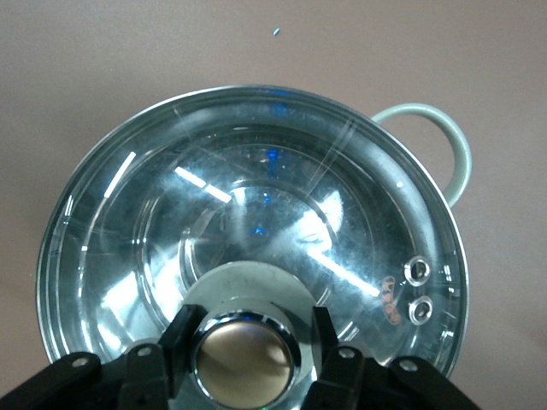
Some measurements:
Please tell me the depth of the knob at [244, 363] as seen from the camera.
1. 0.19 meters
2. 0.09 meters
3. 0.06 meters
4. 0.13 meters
4
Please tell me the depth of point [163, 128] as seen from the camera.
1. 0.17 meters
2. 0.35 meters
1
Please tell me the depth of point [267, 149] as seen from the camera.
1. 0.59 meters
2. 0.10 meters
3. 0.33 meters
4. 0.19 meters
4
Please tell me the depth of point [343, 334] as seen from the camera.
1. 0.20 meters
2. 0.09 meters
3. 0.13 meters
1
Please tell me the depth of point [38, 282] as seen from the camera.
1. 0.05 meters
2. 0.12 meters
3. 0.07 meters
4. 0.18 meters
4
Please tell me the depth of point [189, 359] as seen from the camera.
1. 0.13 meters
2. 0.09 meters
1
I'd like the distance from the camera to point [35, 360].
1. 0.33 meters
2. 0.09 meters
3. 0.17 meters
1
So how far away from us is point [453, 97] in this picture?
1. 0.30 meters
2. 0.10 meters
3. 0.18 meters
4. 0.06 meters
1
